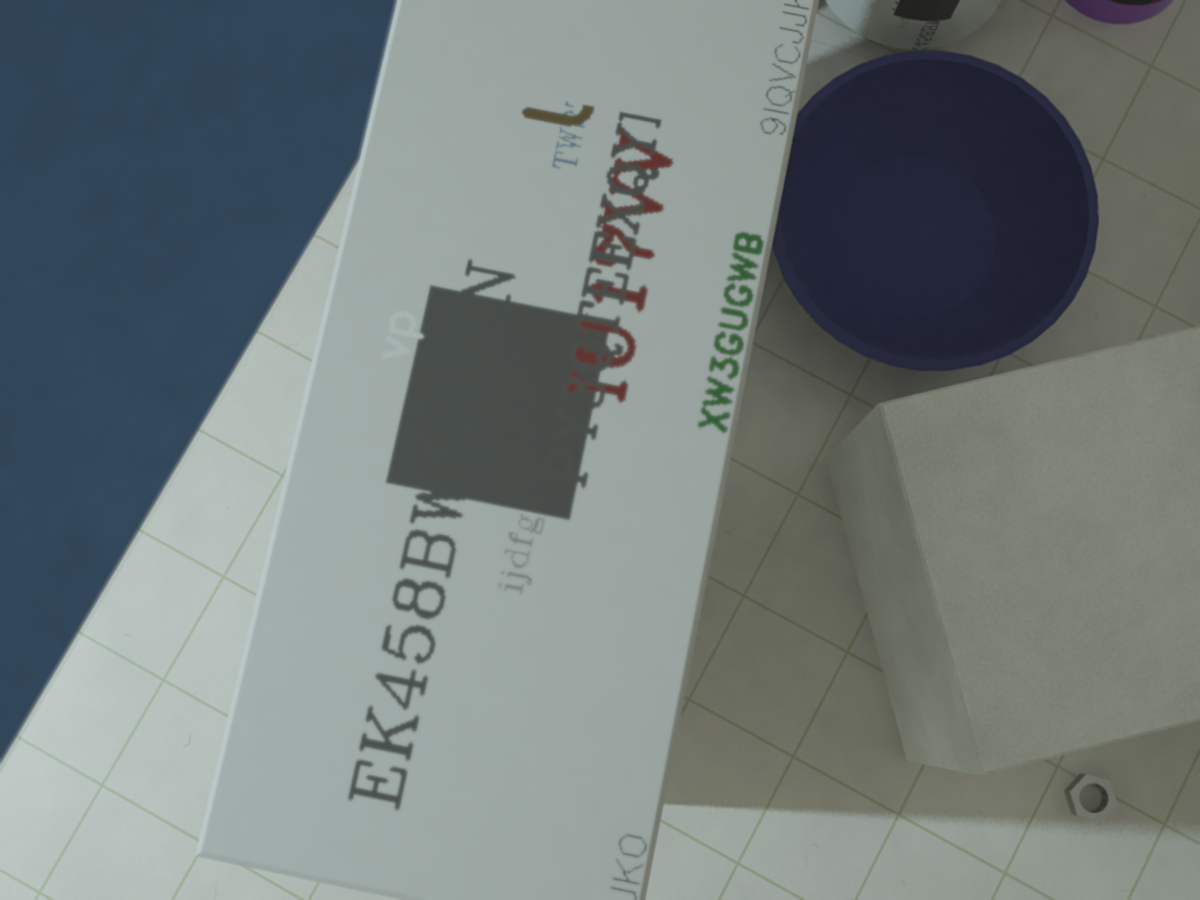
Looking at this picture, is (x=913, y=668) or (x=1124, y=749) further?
(x=1124, y=749)

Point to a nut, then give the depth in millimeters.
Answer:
[1105, 797], 488 millimeters

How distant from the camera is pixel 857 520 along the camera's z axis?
479mm

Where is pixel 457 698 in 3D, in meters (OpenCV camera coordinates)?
(-0.018, 0.032, 0.207)

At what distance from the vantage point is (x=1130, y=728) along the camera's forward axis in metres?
0.40

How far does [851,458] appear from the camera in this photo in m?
0.47

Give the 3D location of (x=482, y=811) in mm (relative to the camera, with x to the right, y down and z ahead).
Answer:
(-15, 46, 205)

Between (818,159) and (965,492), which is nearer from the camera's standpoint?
(965,492)

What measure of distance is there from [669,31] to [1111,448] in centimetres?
23.2

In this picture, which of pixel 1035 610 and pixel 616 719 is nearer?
pixel 616 719

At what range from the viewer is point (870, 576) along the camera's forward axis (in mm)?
480

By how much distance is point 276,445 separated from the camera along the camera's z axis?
1.668 ft

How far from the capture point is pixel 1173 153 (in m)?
0.52

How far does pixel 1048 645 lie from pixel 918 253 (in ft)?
0.52

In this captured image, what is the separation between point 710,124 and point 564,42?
0.076ft

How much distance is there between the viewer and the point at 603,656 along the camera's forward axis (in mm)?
208

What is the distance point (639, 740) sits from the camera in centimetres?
20.6

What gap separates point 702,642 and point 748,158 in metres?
0.30
